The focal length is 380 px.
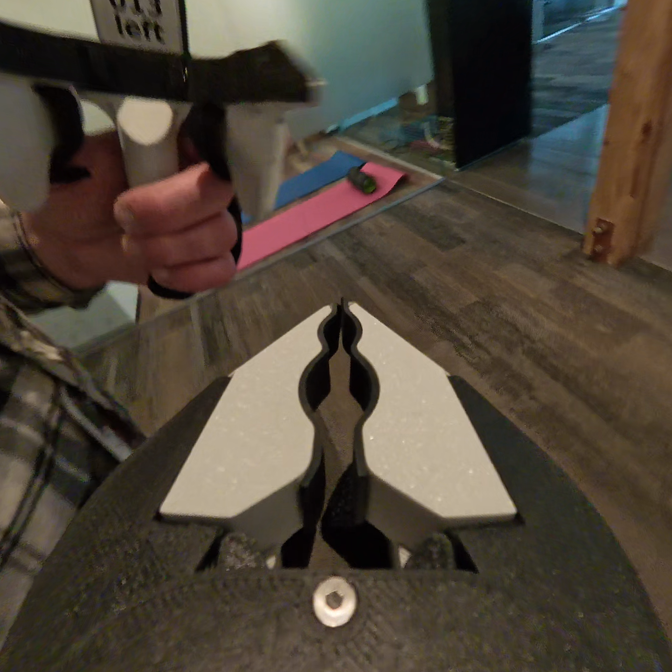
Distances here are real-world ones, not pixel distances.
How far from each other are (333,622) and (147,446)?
0.050m

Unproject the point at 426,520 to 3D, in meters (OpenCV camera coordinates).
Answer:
(0.016, 0.032, 0.064)

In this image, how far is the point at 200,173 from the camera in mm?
178

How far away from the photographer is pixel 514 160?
103.58 inches

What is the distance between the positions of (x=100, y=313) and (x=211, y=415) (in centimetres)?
274.2

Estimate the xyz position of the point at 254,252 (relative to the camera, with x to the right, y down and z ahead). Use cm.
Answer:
(-61.2, -62.9, 282.3)

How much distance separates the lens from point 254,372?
9.6cm

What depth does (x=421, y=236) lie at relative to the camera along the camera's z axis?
7.462 ft

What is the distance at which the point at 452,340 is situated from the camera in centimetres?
158.6

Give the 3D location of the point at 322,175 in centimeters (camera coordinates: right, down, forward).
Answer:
(-13.0, -152.4, 358.8)

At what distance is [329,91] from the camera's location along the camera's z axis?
3.587 m

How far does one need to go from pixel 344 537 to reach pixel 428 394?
47.41 inches

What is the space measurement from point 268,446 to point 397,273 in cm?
205.9

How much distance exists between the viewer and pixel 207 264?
0.211 metres

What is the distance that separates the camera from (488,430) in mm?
80

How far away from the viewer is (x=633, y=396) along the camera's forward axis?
119.0 centimetres

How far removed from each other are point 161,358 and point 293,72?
2276 mm

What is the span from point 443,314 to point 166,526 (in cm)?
174.1
